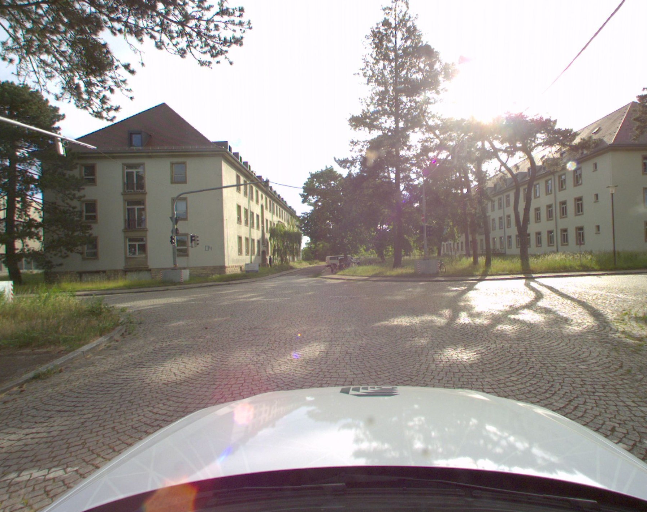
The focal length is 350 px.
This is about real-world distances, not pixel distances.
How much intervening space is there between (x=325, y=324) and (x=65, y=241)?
30149 millimetres

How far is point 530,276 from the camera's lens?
1929 cm

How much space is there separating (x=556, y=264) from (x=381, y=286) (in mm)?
13287

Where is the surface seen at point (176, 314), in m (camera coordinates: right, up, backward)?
(-4.35, -1.73, -11.23)

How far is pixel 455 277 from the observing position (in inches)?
831

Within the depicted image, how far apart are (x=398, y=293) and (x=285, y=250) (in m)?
41.1

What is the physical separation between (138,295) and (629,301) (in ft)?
67.1

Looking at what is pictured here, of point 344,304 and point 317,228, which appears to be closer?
point 344,304

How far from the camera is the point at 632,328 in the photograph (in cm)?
640

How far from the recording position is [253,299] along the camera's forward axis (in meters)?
14.2

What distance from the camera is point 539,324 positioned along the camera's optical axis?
22.5 feet

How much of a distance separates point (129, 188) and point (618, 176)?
50245 mm

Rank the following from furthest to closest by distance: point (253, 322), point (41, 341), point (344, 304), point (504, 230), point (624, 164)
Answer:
point (504, 230), point (624, 164), point (344, 304), point (253, 322), point (41, 341)

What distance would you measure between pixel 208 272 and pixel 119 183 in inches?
465

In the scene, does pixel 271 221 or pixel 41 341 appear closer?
pixel 41 341

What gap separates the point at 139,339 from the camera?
25.5 feet

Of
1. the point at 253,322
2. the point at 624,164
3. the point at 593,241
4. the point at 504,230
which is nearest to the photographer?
the point at 253,322

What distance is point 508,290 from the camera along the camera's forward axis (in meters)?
13.1

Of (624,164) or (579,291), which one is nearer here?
(579,291)

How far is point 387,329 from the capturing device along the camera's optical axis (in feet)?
23.2

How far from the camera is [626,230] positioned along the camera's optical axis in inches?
1300

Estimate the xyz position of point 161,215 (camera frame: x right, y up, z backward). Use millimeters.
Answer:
(-15221, 3818, -35700)

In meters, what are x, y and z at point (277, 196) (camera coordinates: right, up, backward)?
(-8.71, 11.71, -71.99)
